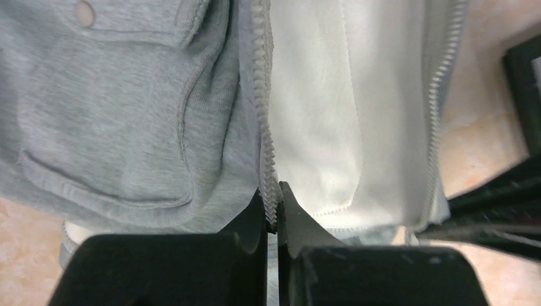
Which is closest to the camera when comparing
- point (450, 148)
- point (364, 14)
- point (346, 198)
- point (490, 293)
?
point (364, 14)

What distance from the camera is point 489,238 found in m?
0.151

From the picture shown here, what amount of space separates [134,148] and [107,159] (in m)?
0.021

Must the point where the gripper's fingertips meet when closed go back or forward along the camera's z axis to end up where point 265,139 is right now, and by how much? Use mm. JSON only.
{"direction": "back", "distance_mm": 43}

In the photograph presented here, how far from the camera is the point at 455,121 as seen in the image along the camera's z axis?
22.4 centimetres

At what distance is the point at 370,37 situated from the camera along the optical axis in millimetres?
168

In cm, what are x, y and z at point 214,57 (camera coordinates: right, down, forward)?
(-3.8, -5.9, 17.1)

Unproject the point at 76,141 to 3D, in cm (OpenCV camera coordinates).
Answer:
(-13.4, -0.8, 18.4)

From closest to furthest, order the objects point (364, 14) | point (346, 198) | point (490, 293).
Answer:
point (364, 14)
point (346, 198)
point (490, 293)

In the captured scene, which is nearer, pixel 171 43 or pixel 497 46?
pixel 171 43

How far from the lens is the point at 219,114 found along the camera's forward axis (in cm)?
17.7

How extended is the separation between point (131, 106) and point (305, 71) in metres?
0.117

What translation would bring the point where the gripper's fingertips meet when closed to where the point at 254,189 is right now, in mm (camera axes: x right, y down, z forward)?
(-14, 6, 38)

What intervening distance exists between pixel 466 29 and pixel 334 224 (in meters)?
0.176

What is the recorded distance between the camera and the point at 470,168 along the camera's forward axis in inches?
9.23

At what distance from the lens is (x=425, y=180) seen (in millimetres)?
155

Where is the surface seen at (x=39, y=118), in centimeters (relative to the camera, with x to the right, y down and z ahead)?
(-15.5, -2.3, 18.0)

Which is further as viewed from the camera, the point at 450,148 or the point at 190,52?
the point at 450,148

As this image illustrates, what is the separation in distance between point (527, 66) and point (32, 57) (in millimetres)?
338

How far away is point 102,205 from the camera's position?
183 mm

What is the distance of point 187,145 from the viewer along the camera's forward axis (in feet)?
0.576

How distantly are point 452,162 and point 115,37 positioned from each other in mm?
273

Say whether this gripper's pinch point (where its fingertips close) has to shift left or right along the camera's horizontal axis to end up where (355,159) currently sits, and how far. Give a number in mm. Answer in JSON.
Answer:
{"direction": "right", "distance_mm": 54}

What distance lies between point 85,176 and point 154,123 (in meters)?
0.061

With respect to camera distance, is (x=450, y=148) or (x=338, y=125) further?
(x=450, y=148)

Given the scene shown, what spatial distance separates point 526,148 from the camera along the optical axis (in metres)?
0.224

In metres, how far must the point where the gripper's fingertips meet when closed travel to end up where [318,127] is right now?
0.055
